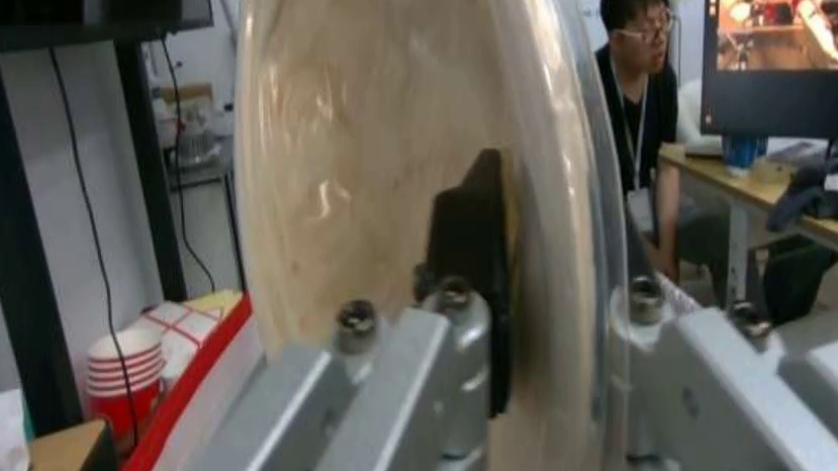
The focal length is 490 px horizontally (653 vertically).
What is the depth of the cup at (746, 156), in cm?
129.8
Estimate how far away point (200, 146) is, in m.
1.636
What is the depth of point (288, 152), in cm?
19.0
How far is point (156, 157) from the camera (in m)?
1.133
